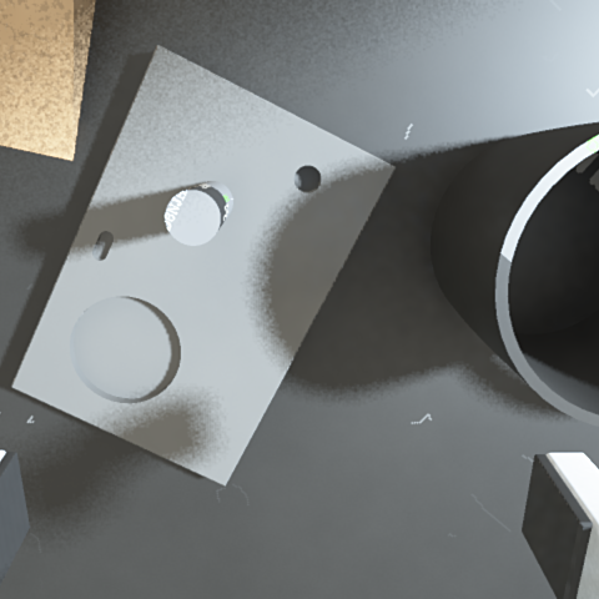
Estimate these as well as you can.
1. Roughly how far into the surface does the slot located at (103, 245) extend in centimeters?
0.3
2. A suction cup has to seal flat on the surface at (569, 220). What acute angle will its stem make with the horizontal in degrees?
90
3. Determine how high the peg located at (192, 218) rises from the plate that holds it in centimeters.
4.7
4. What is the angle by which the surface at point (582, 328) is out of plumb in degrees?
4
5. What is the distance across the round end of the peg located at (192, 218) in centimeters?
1.3
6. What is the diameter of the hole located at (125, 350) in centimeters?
3.7
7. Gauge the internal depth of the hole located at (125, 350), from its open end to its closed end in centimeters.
0.4
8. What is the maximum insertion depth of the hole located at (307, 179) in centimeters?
0.7
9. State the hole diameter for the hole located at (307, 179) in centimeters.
0.8
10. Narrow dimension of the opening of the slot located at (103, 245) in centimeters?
0.5
